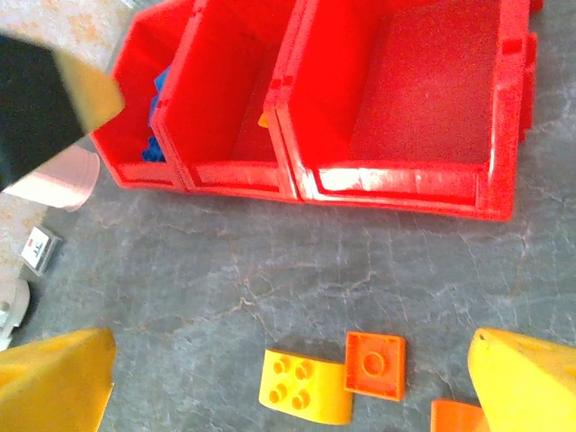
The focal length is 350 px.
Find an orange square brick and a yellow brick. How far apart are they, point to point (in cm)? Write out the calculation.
Orange square brick: at (374, 355), depth ≈ 19.8 cm
Yellow brick: at (302, 387), depth ≈ 20.5 cm
Gap across the image ≈ 4.6 cm
Depth gap = 20.5 - 19.8 = 0.7 cm
Distance = √(gap across the image² + depth gap²) = √(4.6² + 0.7²) = 4.7 cm
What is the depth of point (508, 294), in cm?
18.0
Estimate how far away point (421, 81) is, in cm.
24.5
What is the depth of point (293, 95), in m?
0.201
